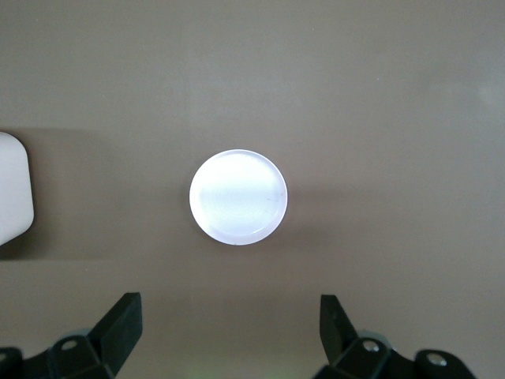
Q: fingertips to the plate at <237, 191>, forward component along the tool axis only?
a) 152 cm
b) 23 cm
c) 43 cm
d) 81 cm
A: c
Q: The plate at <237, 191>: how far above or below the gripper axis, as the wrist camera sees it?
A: Up by 1 cm.
